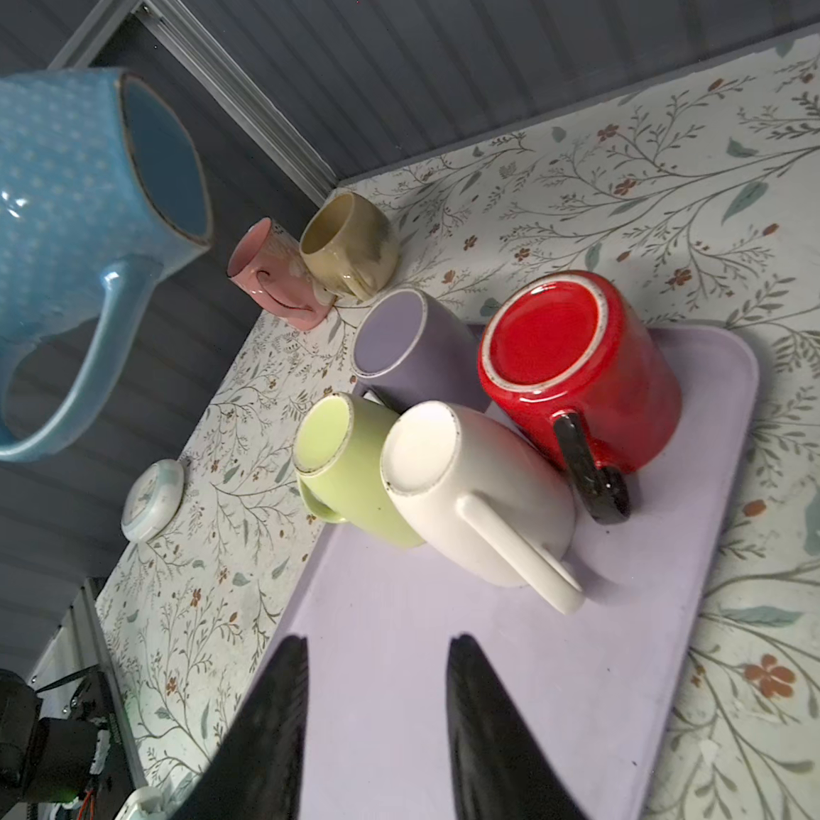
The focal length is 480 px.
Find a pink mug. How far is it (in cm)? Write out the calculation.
Pixel: (268, 268)
Edge pixels: (241, 240), (326, 314)
Span in the image = √((326 - 241)² + (314 - 240)²) = 113 px
Physical span ≈ 14.1 cm
Depth = focal length · physical span / span in the image = 480 · 14.1 / 113 = 59.9 cm
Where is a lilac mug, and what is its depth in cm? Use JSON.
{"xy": [414, 357], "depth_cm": 32.2}
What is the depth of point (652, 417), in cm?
25.1
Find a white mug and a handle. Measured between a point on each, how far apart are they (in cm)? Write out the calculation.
White mug: at (471, 484), depth ≈ 23.2 cm
Handle: at (532, 561), depth ≈ 22.8 cm
Difference in the image plane ≈ 4.5 cm
Depth difference = 23.2 - 22.8 = 0.4 cm
Straight-line distance = √(difference in the image plane² + depth difference²) = √(4.5² + 0.4²) = 4.5 cm
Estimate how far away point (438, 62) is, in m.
0.56
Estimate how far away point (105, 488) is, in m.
0.74
